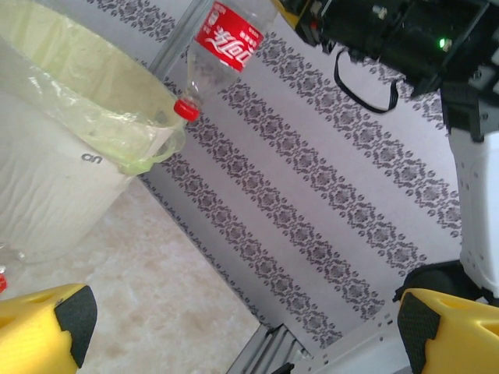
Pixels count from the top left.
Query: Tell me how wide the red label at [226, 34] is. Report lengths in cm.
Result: 5.9 cm.
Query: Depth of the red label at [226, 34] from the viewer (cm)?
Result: 30.8 cm.
